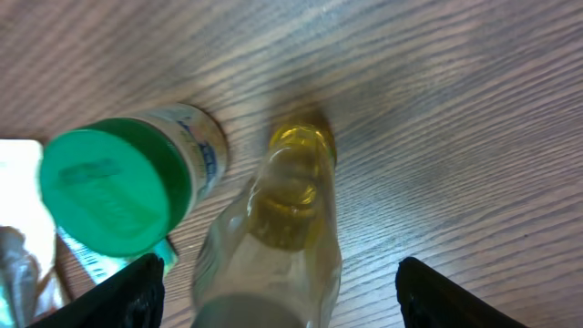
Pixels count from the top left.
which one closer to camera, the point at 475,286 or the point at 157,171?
The point at 157,171
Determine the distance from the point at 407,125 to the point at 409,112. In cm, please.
0.8cm
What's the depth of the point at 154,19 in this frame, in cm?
18.8cm
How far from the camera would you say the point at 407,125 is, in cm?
18.8cm
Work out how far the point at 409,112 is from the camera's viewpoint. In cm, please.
18.6cm
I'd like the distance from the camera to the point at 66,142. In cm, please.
12.8cm
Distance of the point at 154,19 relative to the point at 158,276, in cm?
16.6cm
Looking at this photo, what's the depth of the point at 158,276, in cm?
9.1cm
